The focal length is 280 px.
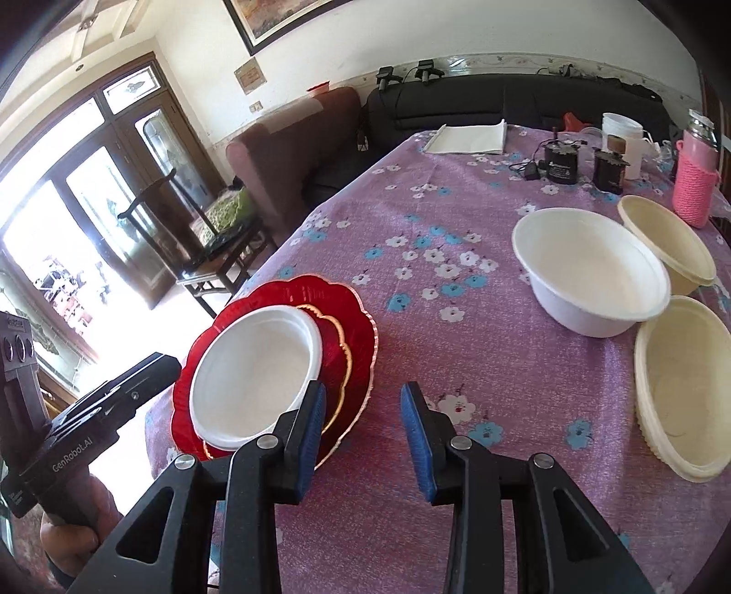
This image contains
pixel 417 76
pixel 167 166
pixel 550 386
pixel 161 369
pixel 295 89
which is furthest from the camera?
pixel 167 166

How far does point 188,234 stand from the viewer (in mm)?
1293

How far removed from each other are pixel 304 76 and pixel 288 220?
1273mm

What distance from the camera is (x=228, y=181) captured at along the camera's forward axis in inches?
110.30

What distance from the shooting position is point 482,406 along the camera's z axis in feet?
0.593

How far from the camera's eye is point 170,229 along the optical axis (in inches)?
47.64

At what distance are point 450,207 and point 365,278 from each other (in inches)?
6.32

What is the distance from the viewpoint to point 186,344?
172.2 centimetres

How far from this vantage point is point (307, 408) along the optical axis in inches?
3.86

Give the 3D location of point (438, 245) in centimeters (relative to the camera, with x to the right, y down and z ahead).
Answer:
(8.9, -8.1, 30.8)

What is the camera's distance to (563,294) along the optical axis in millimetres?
145

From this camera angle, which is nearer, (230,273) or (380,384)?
(380,384)

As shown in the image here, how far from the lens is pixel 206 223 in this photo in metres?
1.420

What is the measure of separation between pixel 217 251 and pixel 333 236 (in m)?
1.134

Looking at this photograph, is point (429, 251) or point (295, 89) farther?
point (295, 89)

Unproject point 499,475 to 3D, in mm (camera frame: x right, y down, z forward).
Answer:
(41, 47, 66)

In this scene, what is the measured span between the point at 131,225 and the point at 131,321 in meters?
1.053

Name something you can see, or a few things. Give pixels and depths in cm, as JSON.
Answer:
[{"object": "deep white bowl", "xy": [590, 278], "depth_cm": 19.9}]
